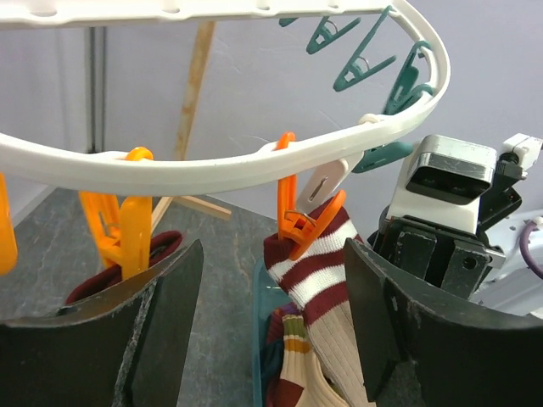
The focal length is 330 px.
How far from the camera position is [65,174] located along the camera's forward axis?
0.11 meters

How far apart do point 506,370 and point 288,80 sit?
2.117ft

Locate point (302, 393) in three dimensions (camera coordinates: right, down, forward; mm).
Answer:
(37, 268, 469)

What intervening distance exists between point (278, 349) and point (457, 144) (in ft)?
1.34

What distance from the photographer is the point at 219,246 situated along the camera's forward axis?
687 millimetres

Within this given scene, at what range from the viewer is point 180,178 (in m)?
0.12

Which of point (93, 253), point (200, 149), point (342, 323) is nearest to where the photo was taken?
point (342, 323)

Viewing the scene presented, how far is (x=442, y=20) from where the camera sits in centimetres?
54.5

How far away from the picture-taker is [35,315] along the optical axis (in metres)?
0.48

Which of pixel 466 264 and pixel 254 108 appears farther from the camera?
pixel 254 108

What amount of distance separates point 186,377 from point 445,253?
432mm

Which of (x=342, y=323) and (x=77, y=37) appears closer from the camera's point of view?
(x=342, y=323)

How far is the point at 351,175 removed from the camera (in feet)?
2.46

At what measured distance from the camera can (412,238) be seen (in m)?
0.21

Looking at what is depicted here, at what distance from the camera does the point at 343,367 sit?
0.18 metres

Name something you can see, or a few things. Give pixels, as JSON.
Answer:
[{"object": "orange clip", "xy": [303, 226]}]

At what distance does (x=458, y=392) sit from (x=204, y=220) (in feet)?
2.26

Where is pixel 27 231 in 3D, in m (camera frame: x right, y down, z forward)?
(-0.426, 0.047, 0.563)
